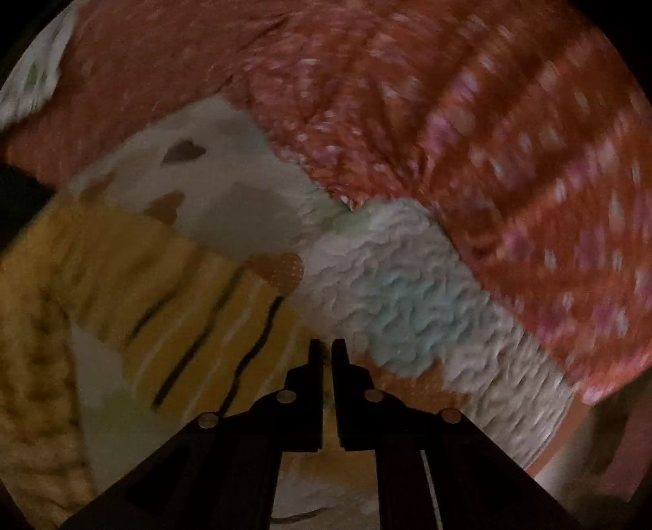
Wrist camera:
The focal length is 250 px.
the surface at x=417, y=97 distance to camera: 18.6 centimeters.
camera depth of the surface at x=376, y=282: 20.8 centimeters.
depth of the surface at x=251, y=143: 31.7 centimeters.
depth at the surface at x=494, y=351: 17.3 centimeters.
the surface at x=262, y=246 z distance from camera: 23.6 centimeters.
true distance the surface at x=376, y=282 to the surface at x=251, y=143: 27.2 centimeters.
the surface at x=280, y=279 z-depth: 21.3 centimeters.
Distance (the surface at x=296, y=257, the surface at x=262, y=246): 3.8 centimeters.
